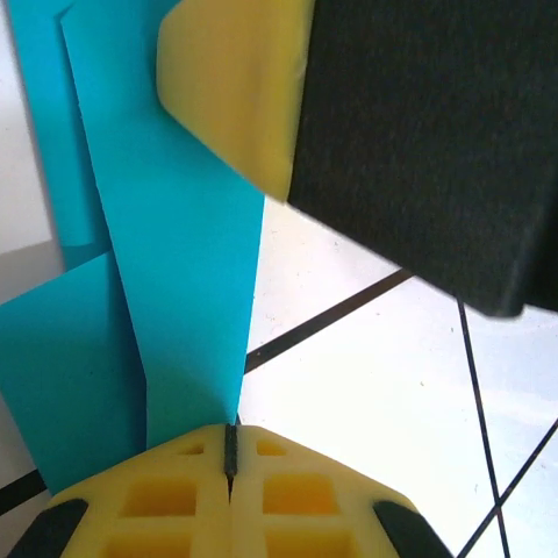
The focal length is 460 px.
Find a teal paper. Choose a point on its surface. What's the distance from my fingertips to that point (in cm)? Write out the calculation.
Where the fingertips would meet: at (230, 449), depth ≈ 9.4 cm
Teal paper: at (58, 349), depth ≈ 7.5 cm
Ahead = object depth - fingertip depth = 7.5 - 9.4 = -1.9 cm
Right of the fingertips ≈ -2.8 cm
Down from the fingertips ≈ -2.3 cm
Total distance = sqrt(ahead^2 + right^2 + down^2) = sqrt((-1.9)^2 + (-2.8)^2 + (-2.3)^2) = 4.1 cm
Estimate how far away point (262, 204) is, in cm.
9.8
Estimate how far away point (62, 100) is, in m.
0.077
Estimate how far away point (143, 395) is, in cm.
8.4
